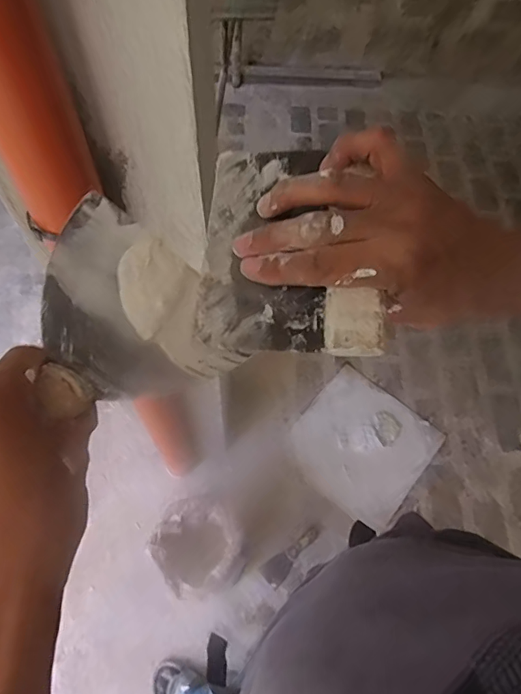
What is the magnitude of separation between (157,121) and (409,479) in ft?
4.347

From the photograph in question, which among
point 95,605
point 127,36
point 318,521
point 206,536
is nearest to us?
point 127,36

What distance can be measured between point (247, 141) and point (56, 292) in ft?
6.559

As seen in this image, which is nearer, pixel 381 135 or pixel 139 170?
pixel 381 135

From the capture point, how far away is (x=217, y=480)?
141.8 cm

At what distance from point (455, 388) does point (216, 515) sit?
0.923m

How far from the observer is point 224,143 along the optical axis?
2.044m

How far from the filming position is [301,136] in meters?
2.153

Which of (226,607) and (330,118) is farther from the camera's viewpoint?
(330,118)

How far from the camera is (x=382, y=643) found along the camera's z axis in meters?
0.305

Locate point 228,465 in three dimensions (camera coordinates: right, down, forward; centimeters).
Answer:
(-9.5, 34.7, 143.5)

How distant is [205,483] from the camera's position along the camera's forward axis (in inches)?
55.55

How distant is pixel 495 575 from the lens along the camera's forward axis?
0.295 metres

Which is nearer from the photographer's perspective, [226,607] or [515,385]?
[226,607]

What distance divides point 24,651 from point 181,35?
457 millimetres

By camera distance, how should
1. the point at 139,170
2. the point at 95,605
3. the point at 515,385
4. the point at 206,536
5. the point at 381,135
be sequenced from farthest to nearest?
the point at 515,385, the point at 95,605, the point at 206,536, the point at 139,170, the point at 381,135

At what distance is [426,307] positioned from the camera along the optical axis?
28.2cm

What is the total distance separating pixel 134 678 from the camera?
121.7 centimetres

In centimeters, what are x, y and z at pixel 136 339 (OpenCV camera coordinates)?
(-7.3, -0.4, 28.8)

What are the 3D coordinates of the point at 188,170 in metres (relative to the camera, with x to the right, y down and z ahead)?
(-0.081, -0.199, 0.553)

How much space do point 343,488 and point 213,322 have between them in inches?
51.06

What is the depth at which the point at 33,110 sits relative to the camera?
42.6 cm

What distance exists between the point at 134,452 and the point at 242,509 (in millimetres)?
360
